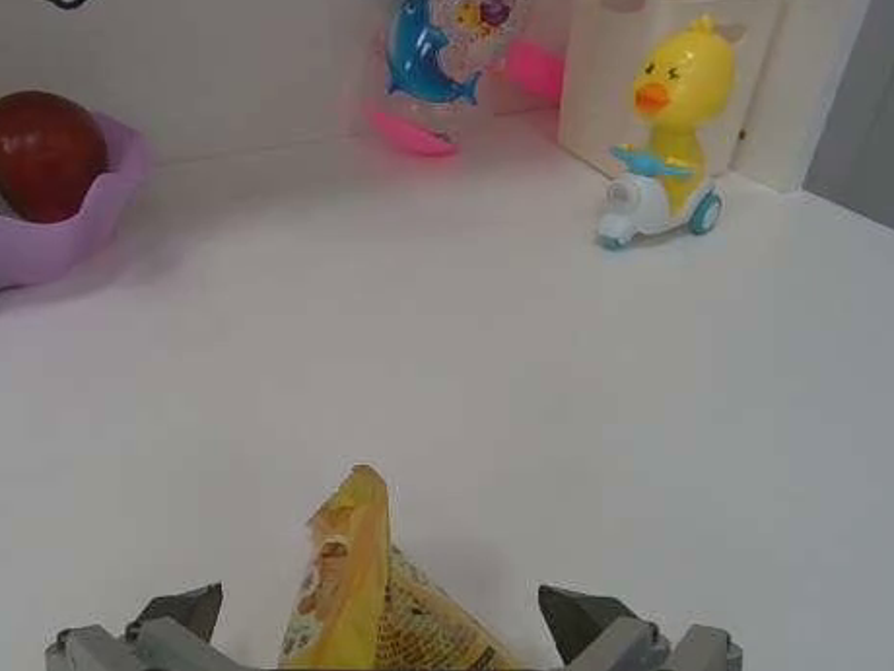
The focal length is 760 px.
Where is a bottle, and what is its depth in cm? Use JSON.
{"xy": [455, 24], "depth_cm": 52.7}
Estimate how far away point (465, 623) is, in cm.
20.7
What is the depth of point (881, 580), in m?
0.27
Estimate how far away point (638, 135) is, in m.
0.47
